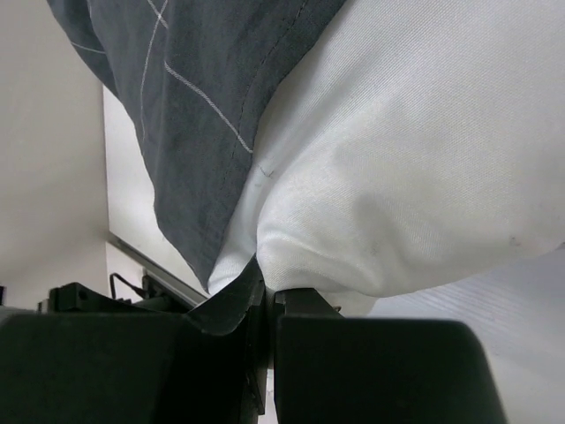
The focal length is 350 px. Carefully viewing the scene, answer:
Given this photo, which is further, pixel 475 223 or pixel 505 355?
pixel 505 355

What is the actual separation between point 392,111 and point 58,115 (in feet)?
2.581

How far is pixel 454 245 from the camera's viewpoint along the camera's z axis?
11.4 cm

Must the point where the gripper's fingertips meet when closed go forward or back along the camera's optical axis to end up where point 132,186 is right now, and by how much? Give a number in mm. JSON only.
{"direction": "forward", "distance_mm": 546}

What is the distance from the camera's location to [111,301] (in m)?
0.283

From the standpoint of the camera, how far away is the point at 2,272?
0.679m

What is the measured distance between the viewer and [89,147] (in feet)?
2.454

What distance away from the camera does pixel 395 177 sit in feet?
0.365

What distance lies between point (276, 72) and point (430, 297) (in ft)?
0.830

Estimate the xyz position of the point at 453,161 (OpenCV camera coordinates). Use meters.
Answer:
(0.052, -0.015, 0.109)

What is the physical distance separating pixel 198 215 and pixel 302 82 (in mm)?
84

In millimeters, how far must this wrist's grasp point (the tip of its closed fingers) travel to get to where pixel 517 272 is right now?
207

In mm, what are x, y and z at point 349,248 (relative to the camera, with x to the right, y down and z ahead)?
(18, 12, 108)

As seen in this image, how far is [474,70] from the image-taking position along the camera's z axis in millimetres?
103

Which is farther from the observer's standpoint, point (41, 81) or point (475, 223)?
point (41, 81)

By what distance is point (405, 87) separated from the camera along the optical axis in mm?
108

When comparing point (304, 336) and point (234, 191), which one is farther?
point (234, 191)

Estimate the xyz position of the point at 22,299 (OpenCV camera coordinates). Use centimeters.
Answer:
(-56.1, 18.9, 71.7)

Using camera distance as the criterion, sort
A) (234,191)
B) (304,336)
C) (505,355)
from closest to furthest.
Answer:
(304,336)
(234,191)
(505,355)

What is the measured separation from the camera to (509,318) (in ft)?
0.863

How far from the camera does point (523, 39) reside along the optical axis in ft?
0.321

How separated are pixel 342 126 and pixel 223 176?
0.061 meters

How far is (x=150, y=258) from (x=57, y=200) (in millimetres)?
248

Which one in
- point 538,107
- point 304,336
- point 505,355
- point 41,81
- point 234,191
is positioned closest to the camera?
point 304,336

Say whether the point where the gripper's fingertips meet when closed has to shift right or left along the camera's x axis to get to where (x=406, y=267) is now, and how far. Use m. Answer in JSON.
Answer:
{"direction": "right", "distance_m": 0.045}

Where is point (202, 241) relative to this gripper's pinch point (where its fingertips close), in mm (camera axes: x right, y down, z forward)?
(-37, -3, 22)

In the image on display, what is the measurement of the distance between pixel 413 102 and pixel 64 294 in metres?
0.254
